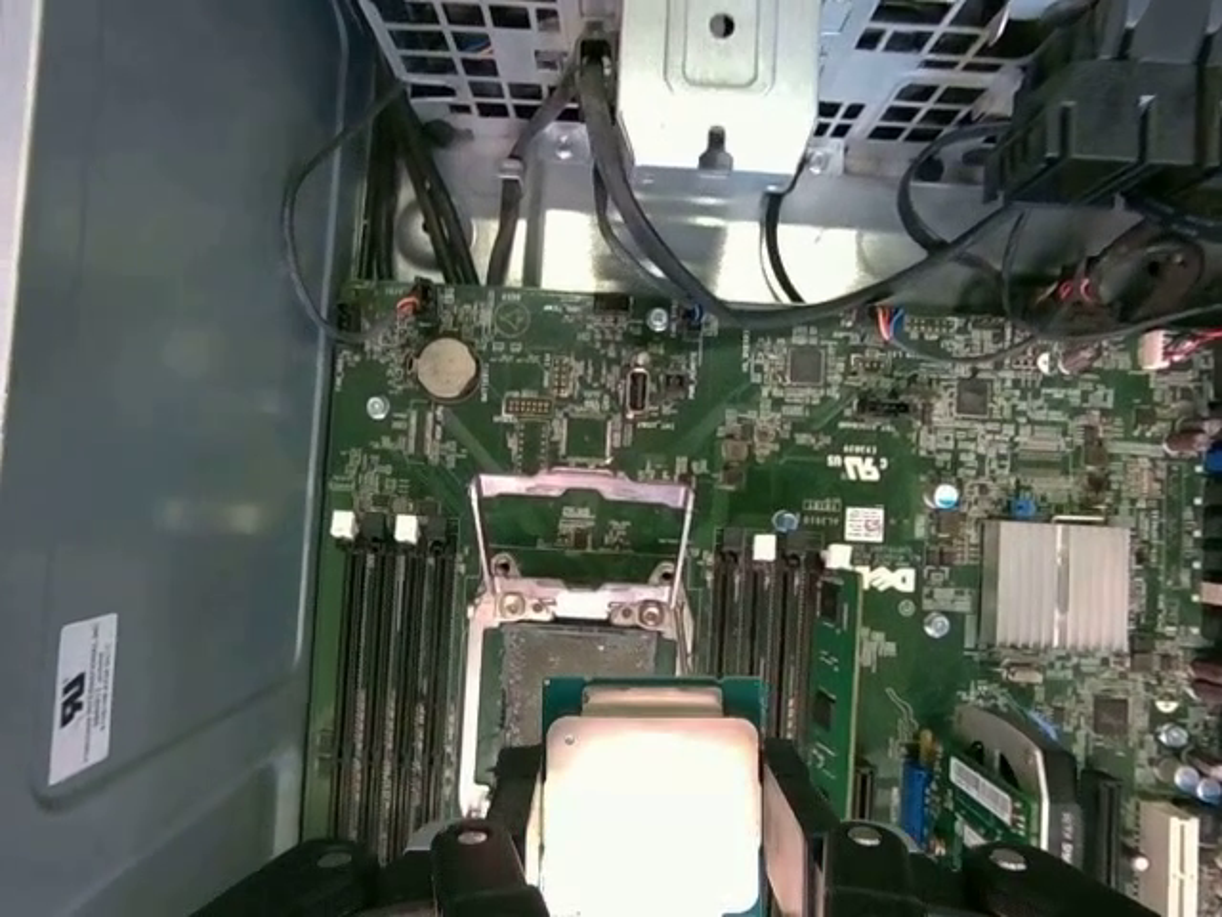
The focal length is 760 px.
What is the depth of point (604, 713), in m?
0.149
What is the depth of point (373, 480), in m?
0.259
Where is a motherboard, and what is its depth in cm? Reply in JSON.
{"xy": [948, 554], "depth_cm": 25.6}
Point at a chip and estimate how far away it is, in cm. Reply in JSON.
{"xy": [804, 358], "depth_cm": 26.1}
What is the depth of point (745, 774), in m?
0.145
